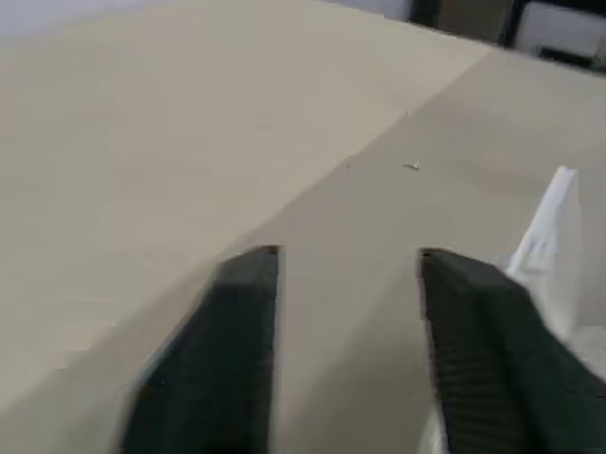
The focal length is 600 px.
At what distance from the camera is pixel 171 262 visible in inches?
12.83

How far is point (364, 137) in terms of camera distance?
18.53 inches

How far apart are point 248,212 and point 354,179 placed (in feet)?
0.277

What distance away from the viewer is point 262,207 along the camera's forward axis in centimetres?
37.6

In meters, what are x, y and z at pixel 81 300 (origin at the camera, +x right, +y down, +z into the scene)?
(-0.108, 0.036, 0.294)

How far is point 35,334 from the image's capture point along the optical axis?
273 millimetres

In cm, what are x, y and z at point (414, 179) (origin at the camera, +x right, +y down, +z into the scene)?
(7.8, -3.3, 42.0)

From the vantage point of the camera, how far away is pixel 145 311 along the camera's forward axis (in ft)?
0.960

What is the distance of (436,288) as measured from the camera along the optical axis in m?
0.090

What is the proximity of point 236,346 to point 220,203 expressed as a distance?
1.027ft

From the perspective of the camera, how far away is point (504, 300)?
0.242ft

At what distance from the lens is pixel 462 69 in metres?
0.650

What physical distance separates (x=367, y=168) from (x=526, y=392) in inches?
14.63

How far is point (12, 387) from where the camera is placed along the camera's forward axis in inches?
9.72

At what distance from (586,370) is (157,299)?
0.849ft

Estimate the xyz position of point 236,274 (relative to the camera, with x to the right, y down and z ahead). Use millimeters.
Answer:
(-9, 7, 82)
